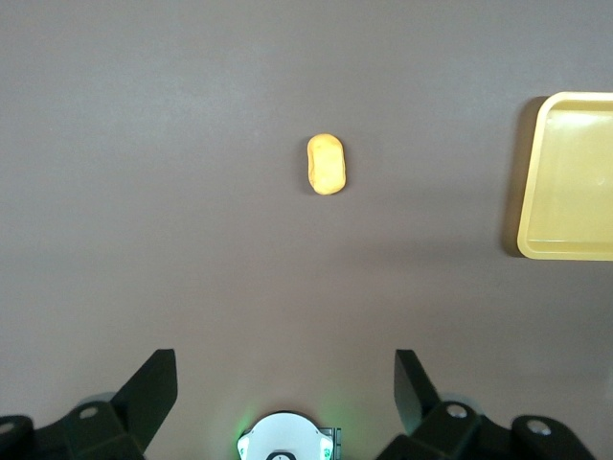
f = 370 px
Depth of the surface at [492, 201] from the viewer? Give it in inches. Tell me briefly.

Relative to the camera, the surface at [492, 201] sits at a depth of 24.2 inches.

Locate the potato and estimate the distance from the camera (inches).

[328, 164], 21.7 inches

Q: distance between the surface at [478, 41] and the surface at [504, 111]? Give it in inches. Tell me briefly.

The real-world distance between the surface at [478, 41] and the surface at [504, 111] is approximately 4.5 inches.

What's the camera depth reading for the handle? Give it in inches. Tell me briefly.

I can't tell, because I don't see any handle.

